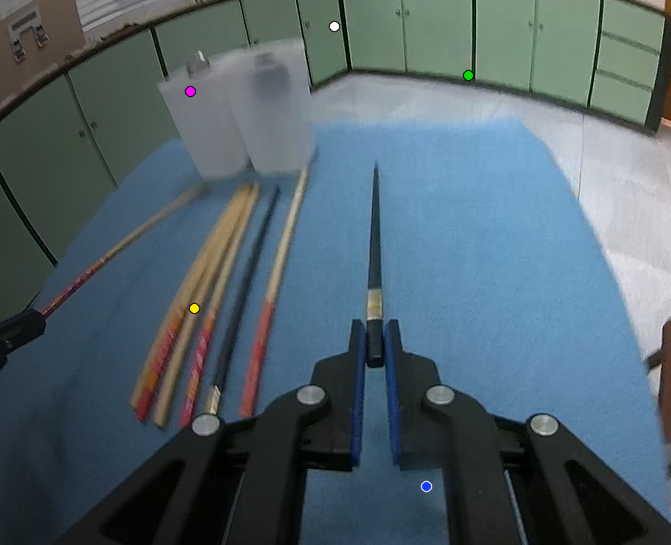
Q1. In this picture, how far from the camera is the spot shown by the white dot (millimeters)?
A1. The camera is 1854 mm from the spot shown by the white dot.

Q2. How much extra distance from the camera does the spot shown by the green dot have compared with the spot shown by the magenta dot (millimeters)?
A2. The spot shown by the green dot sits 1435 mm further back.

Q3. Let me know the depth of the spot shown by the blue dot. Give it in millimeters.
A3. The depth is 134 mm.

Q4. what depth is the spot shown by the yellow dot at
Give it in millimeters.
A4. Looks like 229 mm.

